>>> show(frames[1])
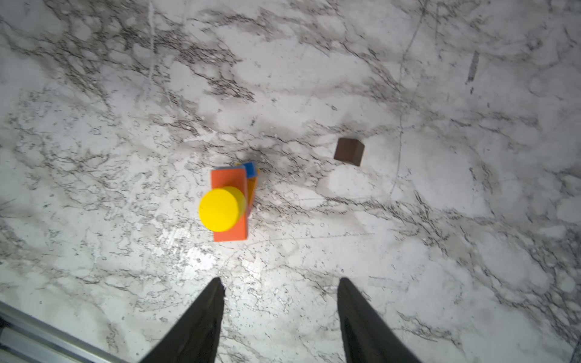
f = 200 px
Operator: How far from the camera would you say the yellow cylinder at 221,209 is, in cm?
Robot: Around 14.9 centimeters
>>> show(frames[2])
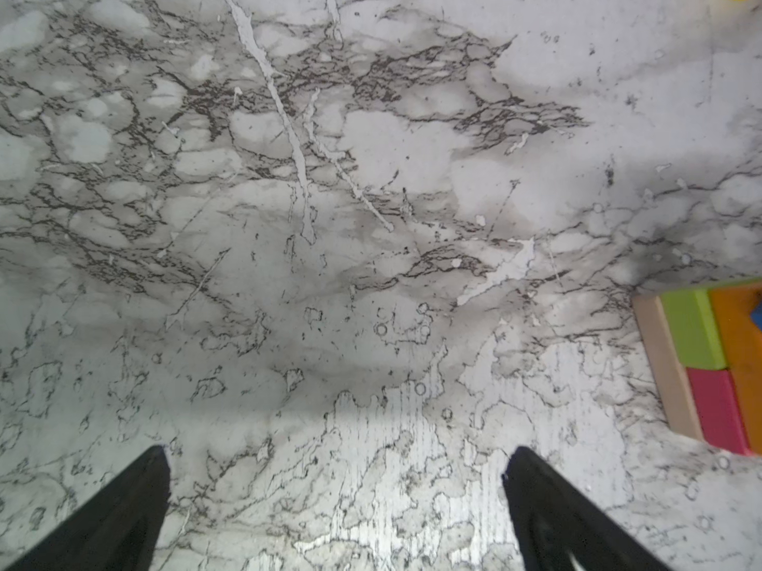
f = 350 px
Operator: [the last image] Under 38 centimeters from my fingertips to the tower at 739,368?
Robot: Yes
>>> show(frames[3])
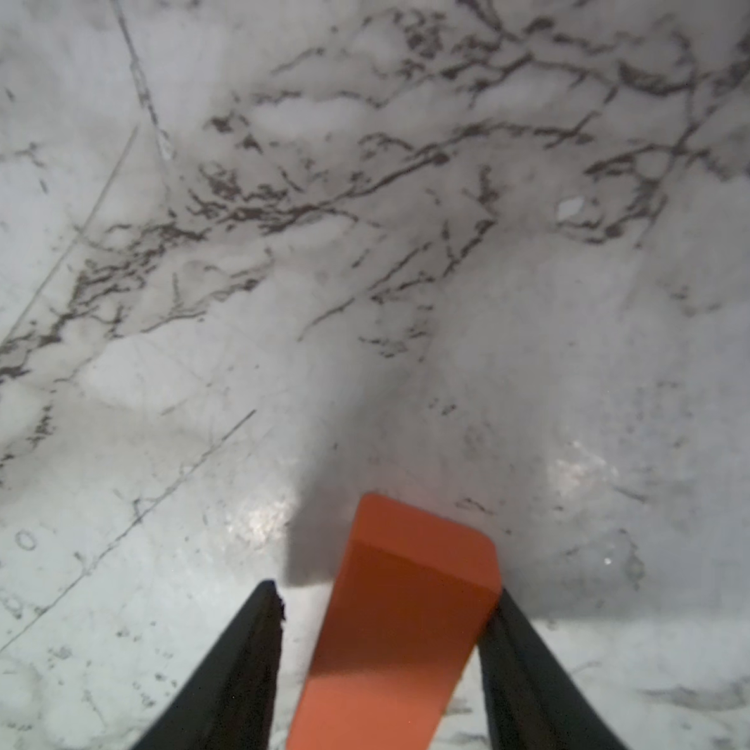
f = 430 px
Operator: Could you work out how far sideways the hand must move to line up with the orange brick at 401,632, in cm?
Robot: Right: 0.5 centimeters
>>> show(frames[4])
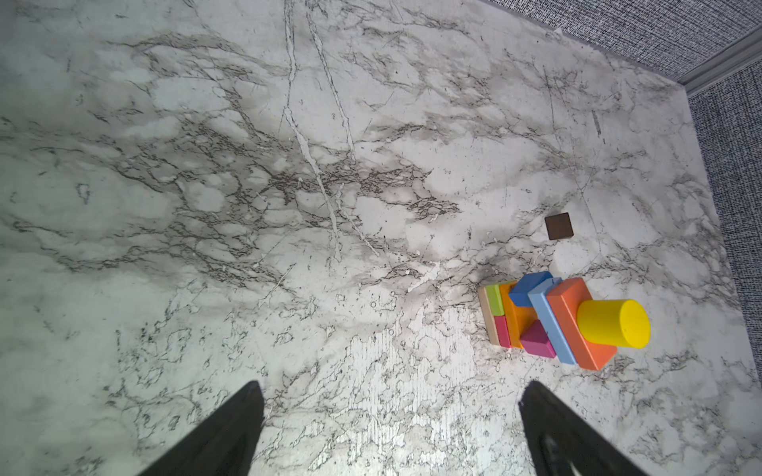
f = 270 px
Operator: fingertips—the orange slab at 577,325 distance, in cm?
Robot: Around 17.9 centimeters
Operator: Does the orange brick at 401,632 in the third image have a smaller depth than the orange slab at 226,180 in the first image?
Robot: Yes
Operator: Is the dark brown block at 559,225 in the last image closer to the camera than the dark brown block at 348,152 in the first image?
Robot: No
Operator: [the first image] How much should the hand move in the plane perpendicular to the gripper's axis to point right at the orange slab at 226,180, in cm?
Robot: Left: 4.7 centimeters, then up: 0.2 centimeters
